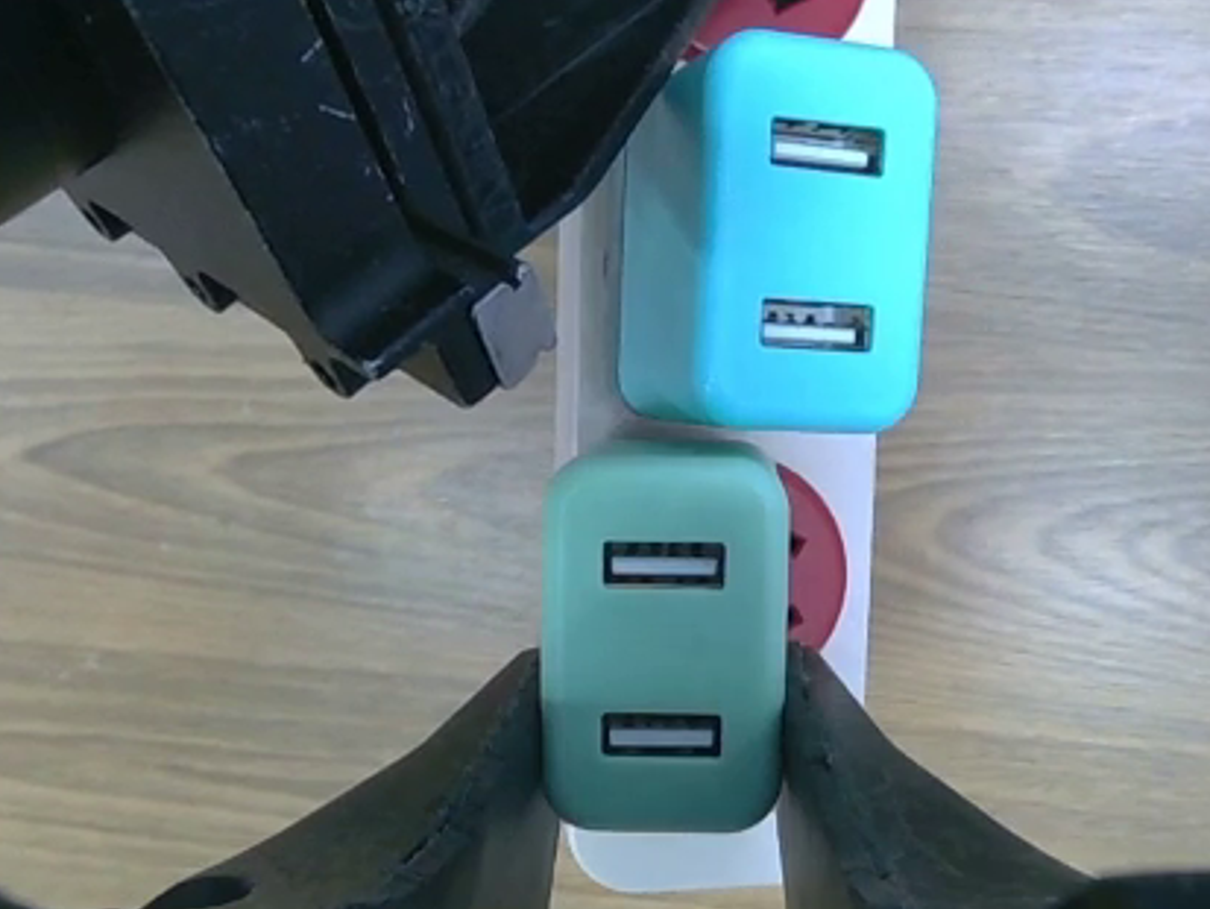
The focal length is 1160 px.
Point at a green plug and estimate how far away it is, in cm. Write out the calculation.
Position in the image: (663, 602)
Edges: (659, 832), (668, 445)
Size in the image = √((668 − 659)² + (832 − 445)²) = 387 px
Real size ≈ 4.3 cm
Distance from the camera = focal length × real size ÷ size in the image = 1160 × 4.3 ÷ 387 = 12.9 cm
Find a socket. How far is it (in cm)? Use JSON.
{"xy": [663, 857], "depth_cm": 17.4}
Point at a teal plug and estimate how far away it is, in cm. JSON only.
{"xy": [774, 236], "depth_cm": 12.0}
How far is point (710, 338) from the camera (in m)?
0.12
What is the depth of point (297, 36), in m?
0.08
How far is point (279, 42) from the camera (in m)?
0.08
